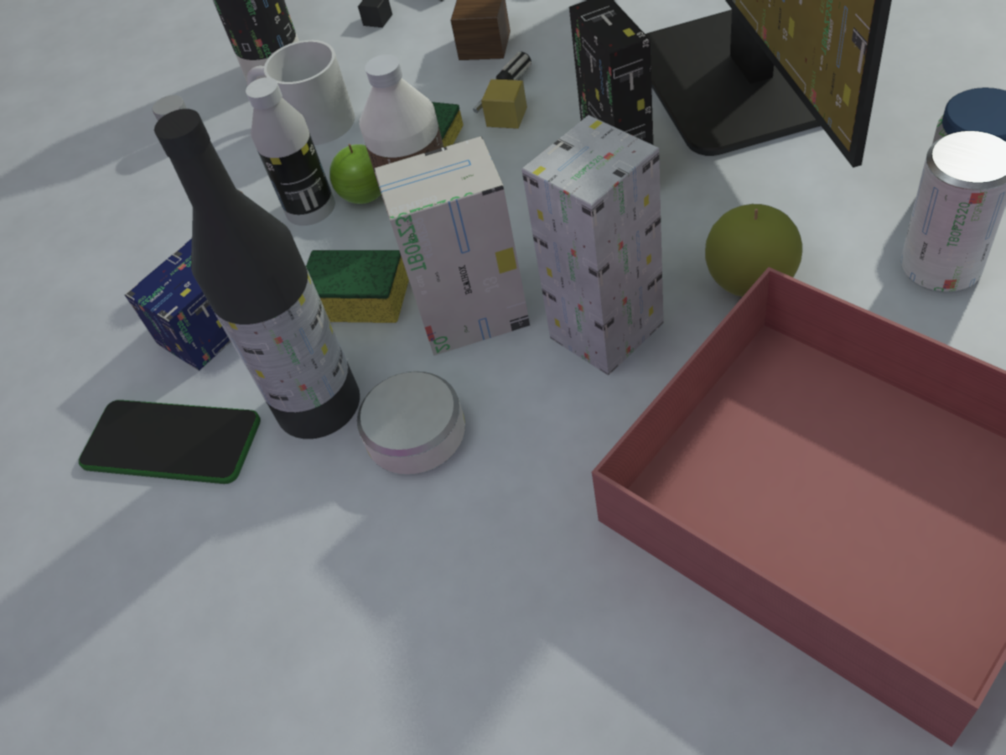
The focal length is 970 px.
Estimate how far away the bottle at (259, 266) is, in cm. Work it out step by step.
Real size: about 7.4 cm
Endpoints: (206, 298), (296, 246)
Apparent size = sqrt((296 - 206)^2 + (298 - 246)^2) = 104 px
Distance from the camera = focal length * real size / apparent size = 970 * 7.4 / 104 = 69.0 cm
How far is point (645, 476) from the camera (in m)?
0.751
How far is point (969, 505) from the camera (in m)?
0.697
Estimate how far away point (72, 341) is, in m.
0.941
